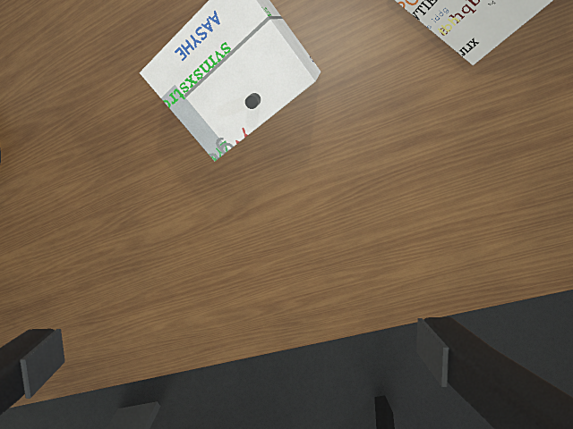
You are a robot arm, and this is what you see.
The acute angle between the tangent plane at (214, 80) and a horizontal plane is 0°.
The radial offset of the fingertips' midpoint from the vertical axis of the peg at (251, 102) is 5 cm.
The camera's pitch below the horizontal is 62°.
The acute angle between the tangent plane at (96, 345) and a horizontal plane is 0°.
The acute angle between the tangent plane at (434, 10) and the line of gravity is 58°.
